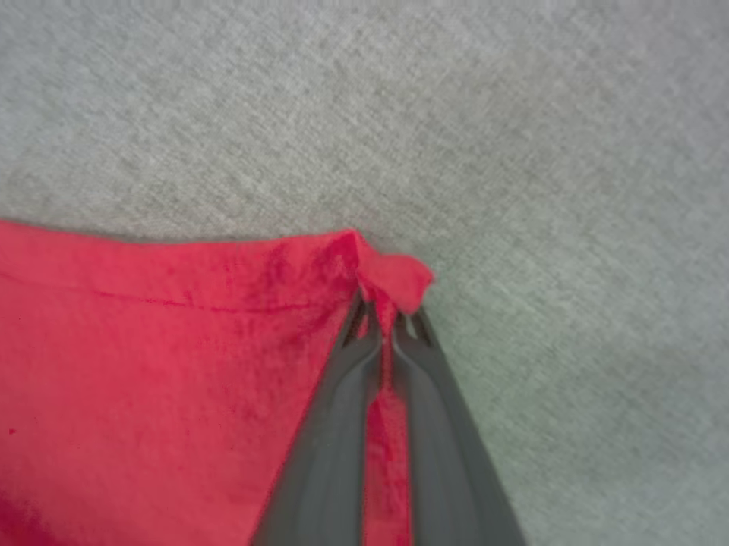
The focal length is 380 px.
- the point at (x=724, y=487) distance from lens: 114 mm
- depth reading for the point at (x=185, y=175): 94 mm
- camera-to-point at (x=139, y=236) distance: 97 mm
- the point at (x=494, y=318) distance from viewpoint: 101 mm
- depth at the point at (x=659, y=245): 99 mm
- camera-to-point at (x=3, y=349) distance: 100 mm
